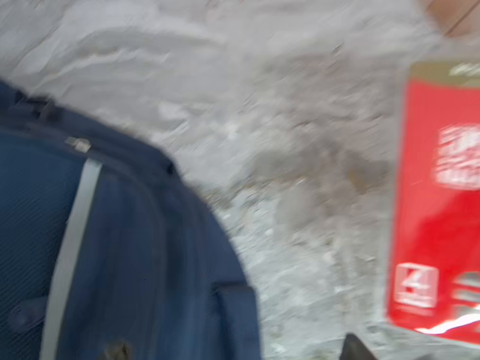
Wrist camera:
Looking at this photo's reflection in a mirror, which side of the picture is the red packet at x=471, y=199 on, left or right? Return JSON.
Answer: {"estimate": "left"}
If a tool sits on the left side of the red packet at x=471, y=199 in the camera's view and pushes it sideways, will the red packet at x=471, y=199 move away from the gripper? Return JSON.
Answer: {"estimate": "yes"}
